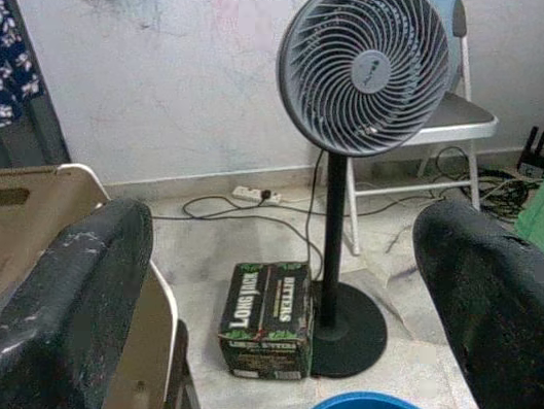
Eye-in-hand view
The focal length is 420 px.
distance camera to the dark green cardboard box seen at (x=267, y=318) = 89 cm.
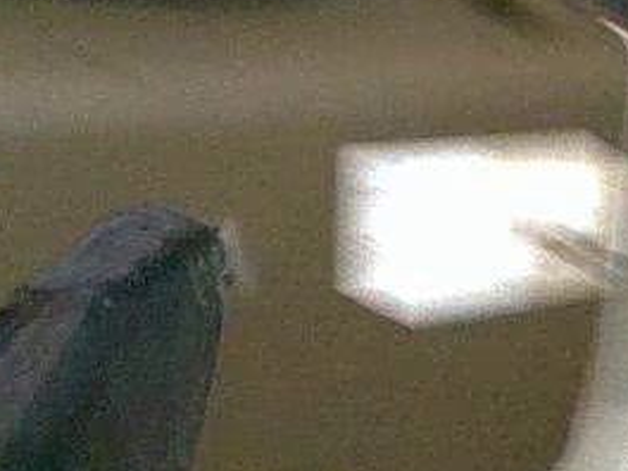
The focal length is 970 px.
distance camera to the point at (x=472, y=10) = 36 cm.
